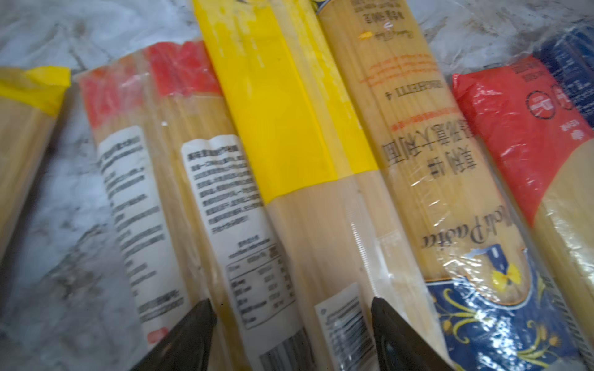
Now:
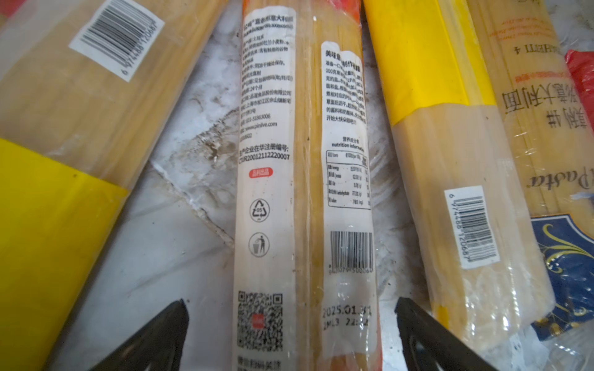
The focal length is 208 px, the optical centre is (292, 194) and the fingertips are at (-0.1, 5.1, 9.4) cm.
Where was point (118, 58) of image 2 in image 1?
out of view
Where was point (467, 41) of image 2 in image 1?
[331, 101]
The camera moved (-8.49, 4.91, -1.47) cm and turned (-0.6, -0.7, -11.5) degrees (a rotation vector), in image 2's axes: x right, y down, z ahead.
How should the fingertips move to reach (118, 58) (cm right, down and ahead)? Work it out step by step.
In image 1: out of view, so can't triangulate
Depth by eye ≈ 10.3 cm
Right of the camera ≈ -8.6 cm
Down from the camera ≈ -6.4 cm
Offset = (right, down, depth) − fingertips = (-8.6, -6.4, 10.3) − (-0.1, 5.1, 9.4) = (-8.5, -11.5, 0.9) cm
If I closed now, would that point be between the fingertips? no
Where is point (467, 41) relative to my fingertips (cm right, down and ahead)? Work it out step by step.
In image 1: (331, 101)
Lens distortion: small
Corrected for the turn = (331, 101) rotated by (0.6, 0.7, 11.5) degrees = (352, 108)
Disparity in x = 352 − 467 = -115 px
Pixels from centre = 352 − 292 = 60 px
Depth = (focal length × move right − pixels from centre × move ahead) / disparity = (208 × (-8.49) − 60 × (-1.47)) / (-115) = (-1765.92 − (-88.2)) / (-115) = -1677.72 / (-115) = 14.6 cm
Right of the camera ≈ 12.3 cm
Down from the camera ≈ -10.1 cm
Offset = (right, down, depth) − fingertips = (12.3, -10.1, 14.6) − (-0.1, 5.1, 9.4) = (12.4, -15.2, 5.2) cm
If I closed now, would that point be between the fingertips? no
